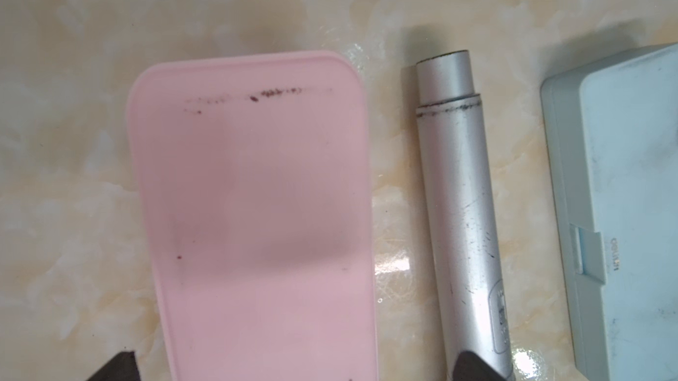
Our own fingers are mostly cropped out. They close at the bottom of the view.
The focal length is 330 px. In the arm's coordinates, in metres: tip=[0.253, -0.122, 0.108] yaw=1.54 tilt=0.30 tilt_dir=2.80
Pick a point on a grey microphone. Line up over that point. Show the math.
Grey microphone: pixel (450, 118)
Going straight down, the gripper lands at: (288, 299)
Gap right in the image ~ 0.080 m
Gap up in the image ~ 0.067 m
Image right, in the arm's axes = (cos(yaw), sin(yaw)) = (cos(1.54), sin(1.54)) = (0.031, 1.000)
Image up, in the arm's axes = (-sin(yaw), cos(yaw)) = (-1.000, 0.031)
Move = gap right * image right + gap up * image up = 0.080 * (0.031, 1.000) + 0.067 * (-1.000, 0.031) = (-0.065, 0.082) m
Goal = tip + move = (0.253, -0.122) + (-0.065, 0.082) = (0.188, -0.040) m
Length of the move = sqrt((-0.065)**2 + 0.082**2) = 0.105 m
Lined up to begin with (within 0.02 m)? 0.105 >= 0.02, so no
